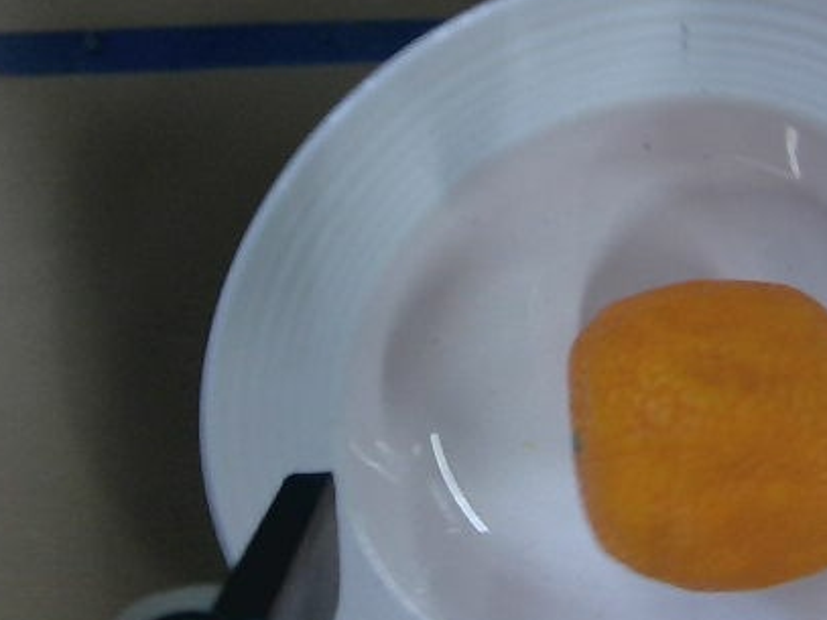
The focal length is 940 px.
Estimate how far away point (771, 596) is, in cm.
26.4
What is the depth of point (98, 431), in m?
0.24
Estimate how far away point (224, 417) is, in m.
0.21
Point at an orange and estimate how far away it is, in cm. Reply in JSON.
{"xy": [728, 434], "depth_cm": 19.4}
